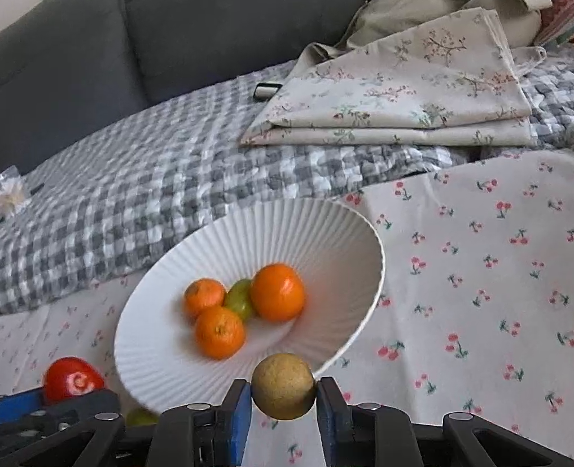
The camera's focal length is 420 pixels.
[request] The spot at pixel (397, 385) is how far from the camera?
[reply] Roughly 24.0 centimeters.
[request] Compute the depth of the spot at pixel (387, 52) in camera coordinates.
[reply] About 50.9 centimeters.
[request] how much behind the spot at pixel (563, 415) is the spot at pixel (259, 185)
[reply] Roughly 24.4 centimeters.
